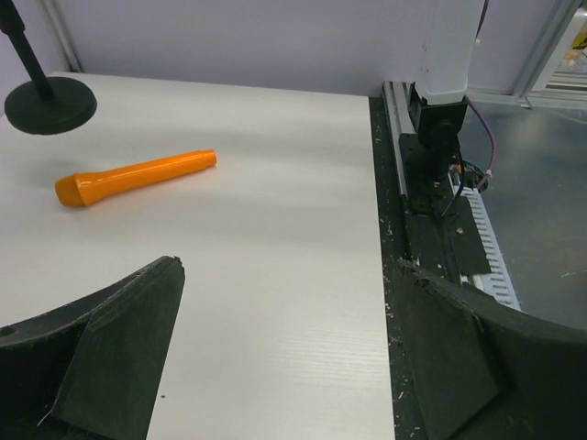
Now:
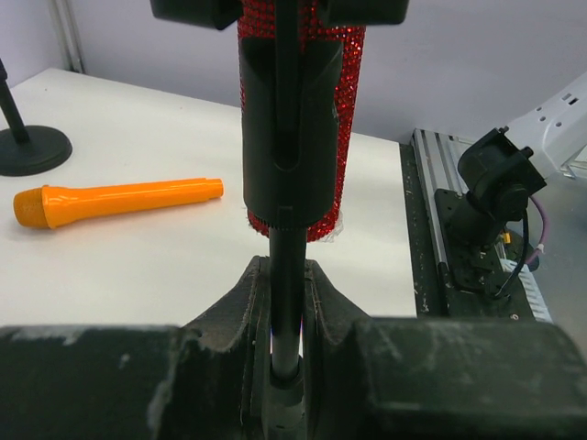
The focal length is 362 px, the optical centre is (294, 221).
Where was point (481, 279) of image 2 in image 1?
[433, 203]
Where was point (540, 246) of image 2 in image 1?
[488, 171]
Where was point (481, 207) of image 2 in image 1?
[426, 143]
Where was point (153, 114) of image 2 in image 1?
[149, 100]
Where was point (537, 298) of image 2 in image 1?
[482, 213]
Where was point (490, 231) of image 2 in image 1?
[441, 163]
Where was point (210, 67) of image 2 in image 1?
[192, 50]
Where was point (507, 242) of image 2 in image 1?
[459, 172]
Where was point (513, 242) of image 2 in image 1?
[465, 171]
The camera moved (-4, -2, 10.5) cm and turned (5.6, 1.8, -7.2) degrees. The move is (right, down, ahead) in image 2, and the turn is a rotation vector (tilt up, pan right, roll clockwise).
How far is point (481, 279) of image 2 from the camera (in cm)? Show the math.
In image 1: (433, 203)
Lens distortion: small
Corrected for the turn = (433, 203) rotated by (-5.6, -1.8, 7.2) degrees = (419, 255)
Disparity in x = 419 - 481 = -62 px
Pixels from centre = 419 - 294 = 125 px
Depth = (focal length × move right - pixels from centre × move ahead) / disparity = (362 × (-4) - 125 × 10.5) / (-62) = (-1448 - 1312.5) / (-62) = -2760.5 / (-62) = 44.5 cm
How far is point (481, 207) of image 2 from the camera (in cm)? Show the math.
In image 1: (426, 143)
Lens distortion: small
Corrected for the turn = (426, 143) rotated by (-5.6, -1.8, 7.2) degrees = (418, 196)
Disparity in x = 418 - 481 = -63 px
Pixels from centre = 418 - 294 = 124 px
Depth = (focal length × move right - pixels from centre × move ahead) / disparity = (362 × (-4) - 124 × 10.5) / (-63) = (-1448 - 1302) / (-63) = -2750 / (-63) = 43.7 cm
